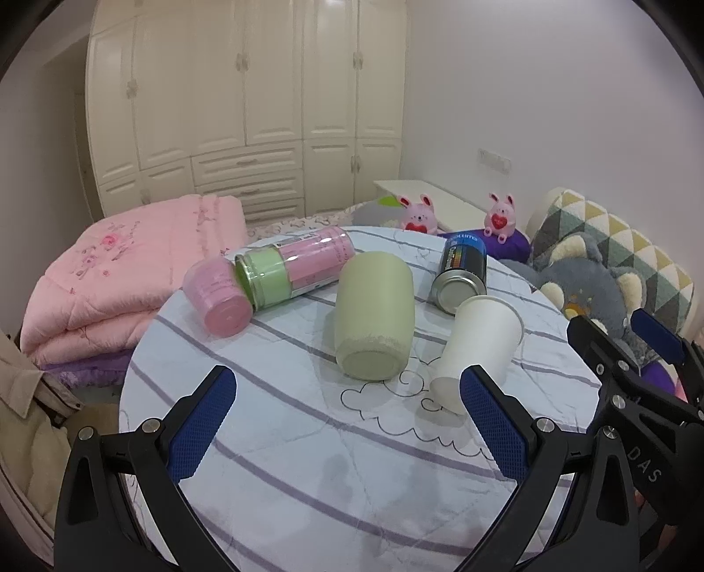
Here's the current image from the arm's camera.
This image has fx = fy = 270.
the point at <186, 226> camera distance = 93.0 centimeters
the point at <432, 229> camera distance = 68.9 centimeters
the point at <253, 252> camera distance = 28.1 centimeters
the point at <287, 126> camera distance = 157.9 centimeters
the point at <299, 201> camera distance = 192.8 centimeters
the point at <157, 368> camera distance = 22.2 centimeters
